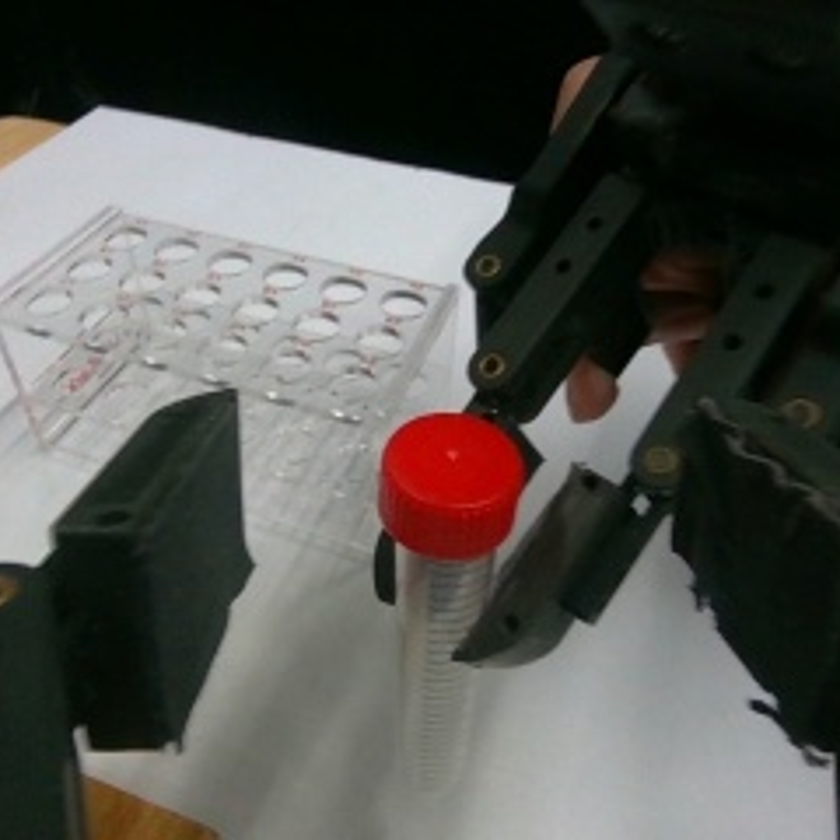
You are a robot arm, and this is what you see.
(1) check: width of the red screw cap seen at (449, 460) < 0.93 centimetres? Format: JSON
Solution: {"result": false}
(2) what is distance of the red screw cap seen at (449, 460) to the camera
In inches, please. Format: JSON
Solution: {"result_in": 4.4}
